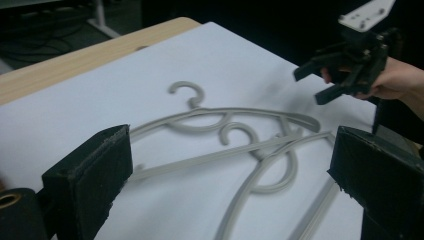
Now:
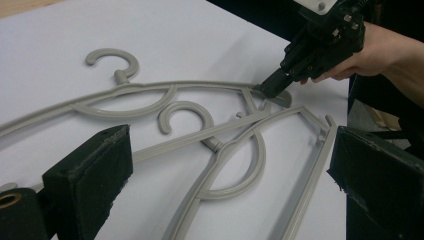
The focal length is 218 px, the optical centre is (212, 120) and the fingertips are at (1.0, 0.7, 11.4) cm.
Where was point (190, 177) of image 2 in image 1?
[241, 177]
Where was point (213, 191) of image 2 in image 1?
[259, 186]
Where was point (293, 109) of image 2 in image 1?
[321, 134]
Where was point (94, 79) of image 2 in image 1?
[175, 103]
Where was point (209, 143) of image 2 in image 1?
[256, 154]
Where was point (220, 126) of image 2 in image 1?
[263, 142]
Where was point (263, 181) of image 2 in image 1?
[295, 185]
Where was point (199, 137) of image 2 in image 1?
[248, 149]
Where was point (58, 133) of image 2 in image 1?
[156, 138]
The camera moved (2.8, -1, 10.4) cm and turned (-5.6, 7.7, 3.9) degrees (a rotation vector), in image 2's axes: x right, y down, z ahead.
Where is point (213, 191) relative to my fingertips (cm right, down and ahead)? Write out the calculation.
Match in image 1: (259, 186)
Lens distortion: small
Without the rotation = (259, 186) rotated by (5.6, -7.7, -3.9) degrees = (232, 160)
Shift in y = 160 − 191 = -31 px
Pixels from centre = 160 − 120 = 40 px
Depth = (focal length × move down − pixels from centre × move ahead) ÷ shift = (218 × (-1) − 40 × 10.4) ÷ (-31) = (-218 − 416) ÷ (-31) = -634 ÷ (-31) = 20.5 cm
Right of the camera = (x − centre x) × depth ÷ focal length = (213 − 212) × 20.5 ÷ 218 = 0.1 cm
Down from the camera = (y − centre y) × depth ÷ focal length = (191 − 120) × 20.5 ÷ 218 = 6.7 cm
From the fingertips = (right, down, depth) − fingertips = (0.1, 6.7, 20.5) − (1.0, 0.7, 11.4) = (-0.9, 6.0, 9.1) cm
Would closing now pinch that exact spot? no
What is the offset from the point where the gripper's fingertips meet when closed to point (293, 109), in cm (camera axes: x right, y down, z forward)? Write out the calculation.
Match in image 1: (321, 134)
Lens distortion: small
Without the rotation = (321, 134) rotated by (5.6, -7.7, -3.9) degrees = (286, 106)
Shift in x = 286 − 293 = -7 px, too small to triangulate
Depth ≈ 32.5 cm
Right of the camera = (x − centre x) × depth ÷ focal length = (293 − 212) × 32.5 ÷ 218 = 12.1 cm
Down from the camera = (y − centre y) × depth ÷ focal length = (109 − 120) × 32.5 ÷ 218 = -1.6 cm
From the fingertips = (right, down, depth) − fingertips = (12.1, -1.6, 32.5) − (1.0, 0.7, 11.4) = (11.1, -2.3, 21.1) cm
Would closing now pinch that exact spot? no
